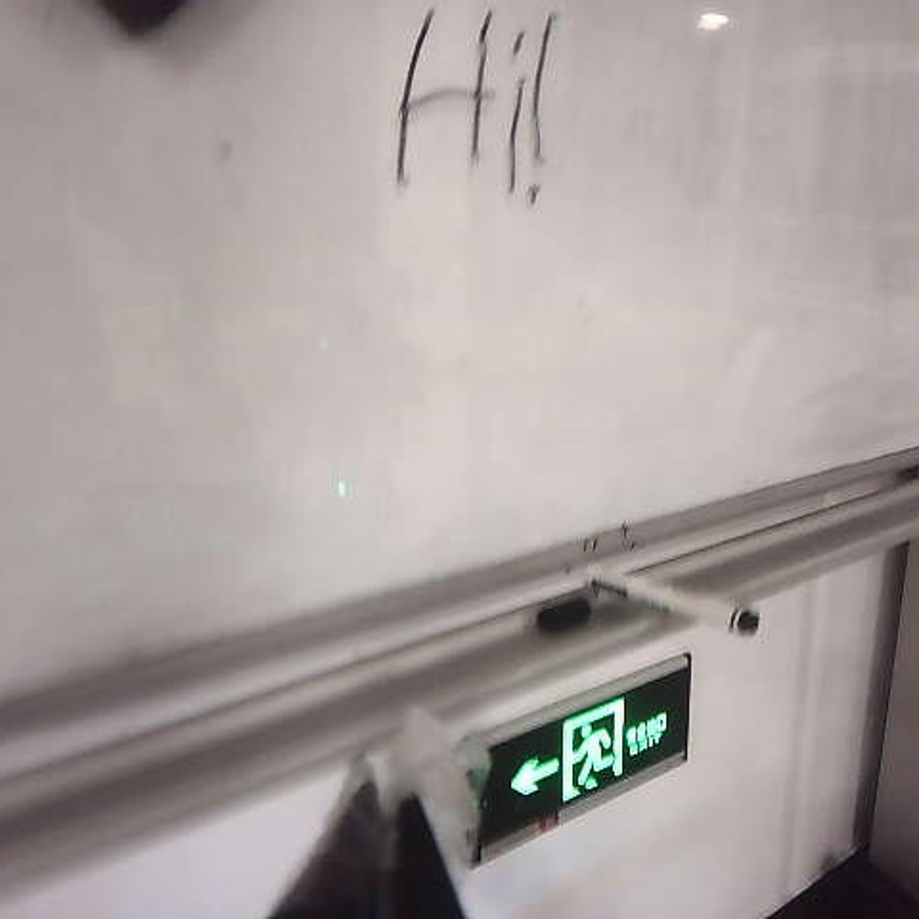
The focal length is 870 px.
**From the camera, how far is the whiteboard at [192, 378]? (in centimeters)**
38.2

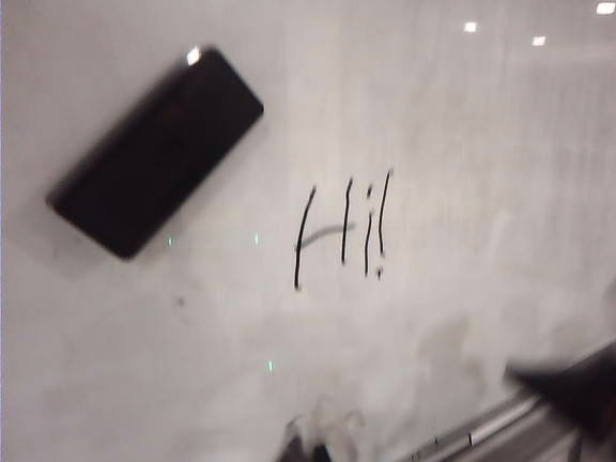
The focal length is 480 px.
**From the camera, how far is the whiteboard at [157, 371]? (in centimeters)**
32.0

